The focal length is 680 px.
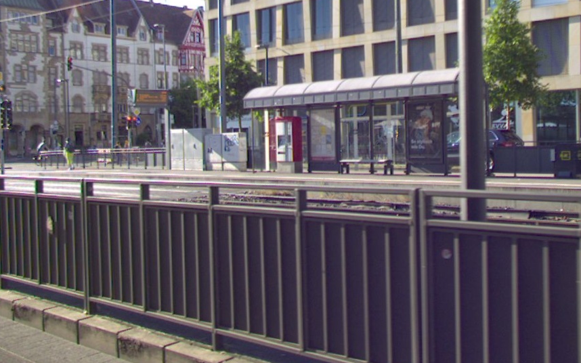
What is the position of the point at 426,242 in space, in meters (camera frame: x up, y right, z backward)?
(-0.59, 1.37, -6.76)

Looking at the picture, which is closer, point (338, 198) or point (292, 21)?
point (338, 198)

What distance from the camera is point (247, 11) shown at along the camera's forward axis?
5124 cm

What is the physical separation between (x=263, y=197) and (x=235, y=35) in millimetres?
26267

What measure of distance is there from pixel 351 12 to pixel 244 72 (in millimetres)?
8400

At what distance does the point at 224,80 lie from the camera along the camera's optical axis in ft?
138

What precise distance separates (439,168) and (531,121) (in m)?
18.8

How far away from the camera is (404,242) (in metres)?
6.91

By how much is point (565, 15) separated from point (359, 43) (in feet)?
44.9

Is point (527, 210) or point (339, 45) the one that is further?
point (339, 45)

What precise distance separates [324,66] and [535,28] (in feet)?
50.2

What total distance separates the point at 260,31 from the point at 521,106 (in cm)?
2197

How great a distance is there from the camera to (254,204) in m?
15.8

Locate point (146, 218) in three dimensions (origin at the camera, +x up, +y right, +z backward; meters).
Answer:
(-0.52, -2.10, -10.08)

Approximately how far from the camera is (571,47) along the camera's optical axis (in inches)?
1357

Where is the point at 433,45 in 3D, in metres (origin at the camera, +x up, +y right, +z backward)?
(8.11, 8.75, -40.64)

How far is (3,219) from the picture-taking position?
576 cm

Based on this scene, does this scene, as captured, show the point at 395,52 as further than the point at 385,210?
Yes

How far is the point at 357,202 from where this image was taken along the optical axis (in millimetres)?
15597

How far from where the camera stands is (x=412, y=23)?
4144cm

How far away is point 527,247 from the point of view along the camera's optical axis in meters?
6.35

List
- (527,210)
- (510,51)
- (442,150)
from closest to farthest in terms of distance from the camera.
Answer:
(527,210)
(442,150)
(510,51)

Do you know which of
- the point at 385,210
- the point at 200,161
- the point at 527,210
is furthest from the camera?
the point at 200,161
